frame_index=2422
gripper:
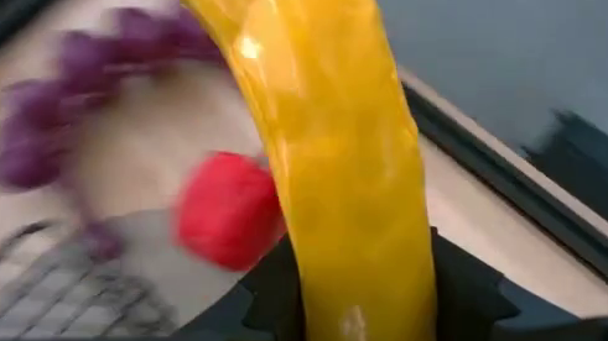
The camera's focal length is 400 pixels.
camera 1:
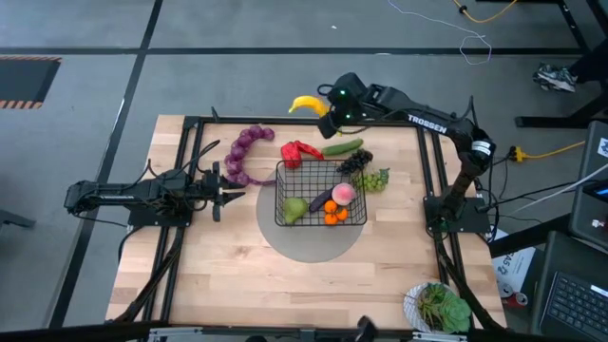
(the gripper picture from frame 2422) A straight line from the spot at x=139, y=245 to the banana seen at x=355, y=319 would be 12.5 inches long.
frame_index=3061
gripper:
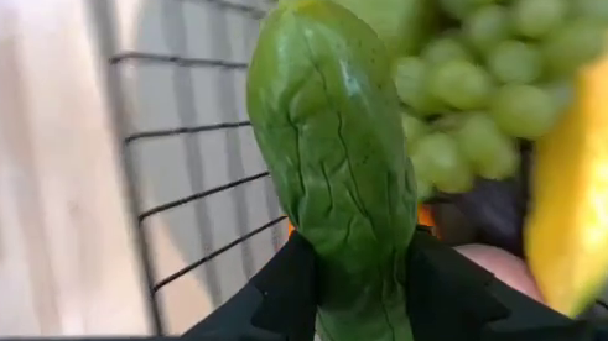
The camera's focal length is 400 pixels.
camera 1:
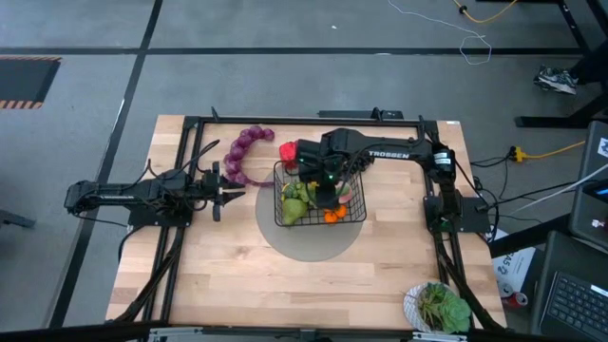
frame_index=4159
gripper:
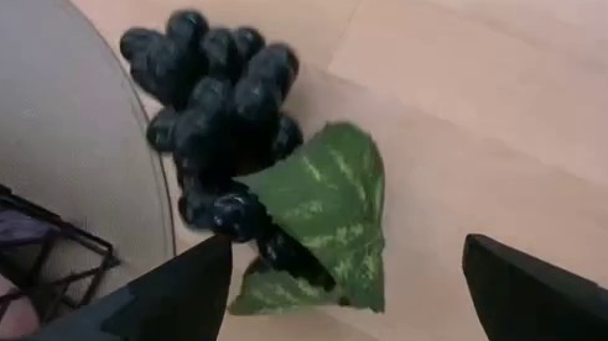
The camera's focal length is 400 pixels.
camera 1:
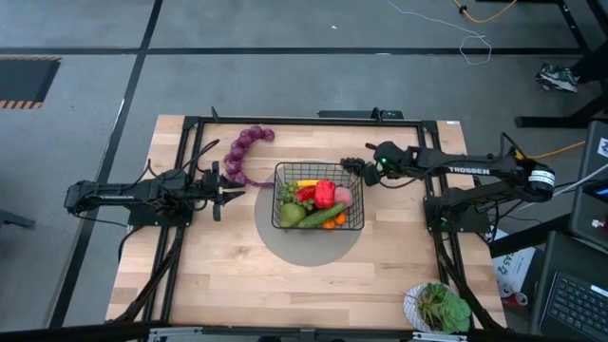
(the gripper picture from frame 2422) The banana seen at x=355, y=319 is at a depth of 3.0 inches.
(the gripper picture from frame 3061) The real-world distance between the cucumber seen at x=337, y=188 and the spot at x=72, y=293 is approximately 13.3 inches.
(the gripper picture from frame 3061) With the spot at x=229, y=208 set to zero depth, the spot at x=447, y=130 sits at -4.6 inches.
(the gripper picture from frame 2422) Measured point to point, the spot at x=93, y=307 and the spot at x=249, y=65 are 13.5 inches apart.
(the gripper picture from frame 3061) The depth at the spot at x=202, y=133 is 10.6 inches.
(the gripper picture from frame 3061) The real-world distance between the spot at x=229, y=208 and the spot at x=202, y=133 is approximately 2.1 inches.
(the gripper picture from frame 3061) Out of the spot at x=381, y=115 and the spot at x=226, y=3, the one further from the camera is the spot at x=226, y=3.
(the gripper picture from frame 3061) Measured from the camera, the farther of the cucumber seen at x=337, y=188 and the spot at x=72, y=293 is the spot at x=72, y=293.
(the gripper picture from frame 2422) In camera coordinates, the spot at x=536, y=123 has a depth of 12.0 inches.
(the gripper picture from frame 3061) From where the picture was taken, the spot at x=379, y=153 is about 3.1 inches away.
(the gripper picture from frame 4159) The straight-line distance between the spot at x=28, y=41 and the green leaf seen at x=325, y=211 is 7.5 inches.
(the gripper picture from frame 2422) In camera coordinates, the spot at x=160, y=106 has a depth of 15.3 inches.
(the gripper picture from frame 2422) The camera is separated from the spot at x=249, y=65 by 3.0 inches.
